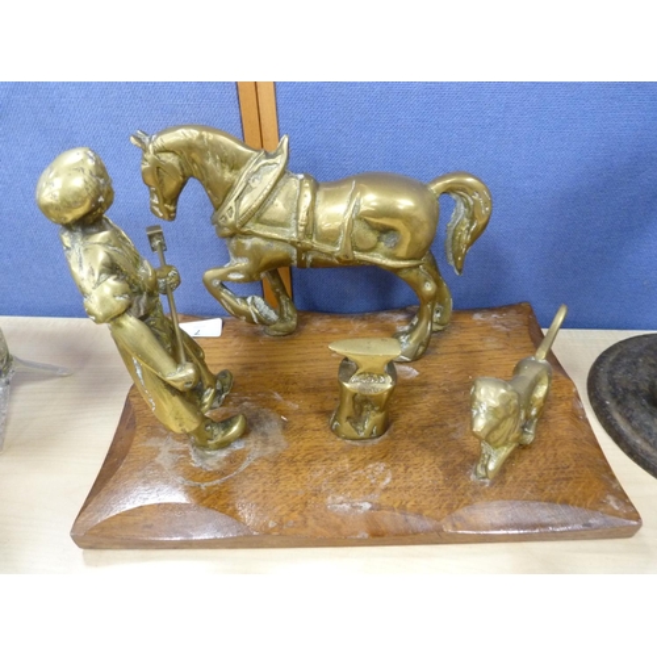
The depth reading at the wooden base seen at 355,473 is 581 millimeters.
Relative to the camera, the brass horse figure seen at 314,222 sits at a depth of 588 millimeters.
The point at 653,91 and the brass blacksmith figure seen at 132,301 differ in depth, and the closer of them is the brass blacksmith figure seen at 132,301.
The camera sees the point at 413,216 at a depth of 581 millimeters.
